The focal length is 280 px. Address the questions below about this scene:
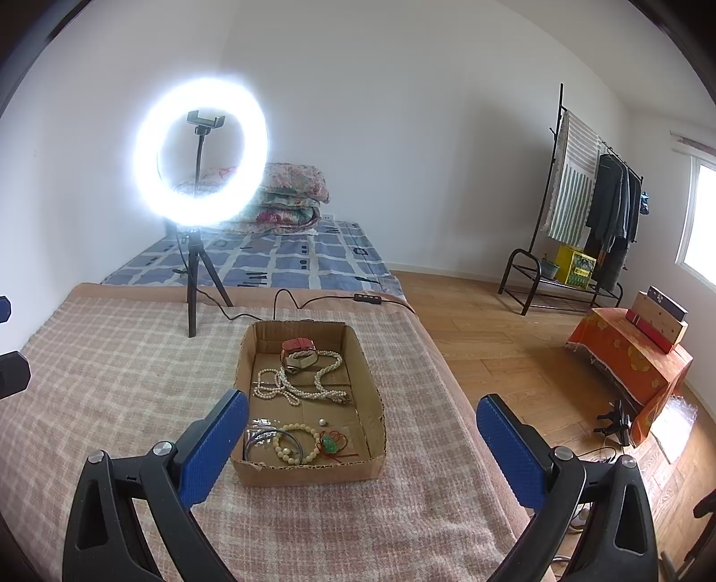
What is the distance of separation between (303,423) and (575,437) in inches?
40.72

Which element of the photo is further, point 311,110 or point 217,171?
point 311,110

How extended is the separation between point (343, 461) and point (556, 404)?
1045 mm

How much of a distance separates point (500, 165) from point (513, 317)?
1.10 metres

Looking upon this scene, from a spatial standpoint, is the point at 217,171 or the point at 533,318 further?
the point at 533,318

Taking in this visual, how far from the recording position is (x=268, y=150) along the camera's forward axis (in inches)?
55.21

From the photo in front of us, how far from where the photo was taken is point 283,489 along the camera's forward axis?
0.845 feet

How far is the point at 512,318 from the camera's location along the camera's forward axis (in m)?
1.54

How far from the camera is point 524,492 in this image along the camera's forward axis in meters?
0.06

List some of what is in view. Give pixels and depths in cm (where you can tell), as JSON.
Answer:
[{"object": "loose pearl", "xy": [321, 422], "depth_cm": 34.3}, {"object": "open cardboard box", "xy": [244, 358], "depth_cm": 36.8}, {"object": "long pearl necklace", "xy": [304, 387]}, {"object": "cream bead bracelet", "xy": [293, 443]}]

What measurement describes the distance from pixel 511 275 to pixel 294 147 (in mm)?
1886

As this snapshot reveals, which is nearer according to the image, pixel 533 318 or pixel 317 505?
pixel 317 505

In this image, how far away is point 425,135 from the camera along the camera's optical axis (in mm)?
1481

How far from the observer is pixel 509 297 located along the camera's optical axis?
1862mm

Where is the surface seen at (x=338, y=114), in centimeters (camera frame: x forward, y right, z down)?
(135.8, -13.1, -119.0)

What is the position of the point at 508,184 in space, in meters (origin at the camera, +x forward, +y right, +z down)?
(1.695, 1.110, -0.951)

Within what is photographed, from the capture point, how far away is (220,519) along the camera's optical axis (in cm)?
20.2

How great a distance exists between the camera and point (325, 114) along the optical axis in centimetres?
134.6
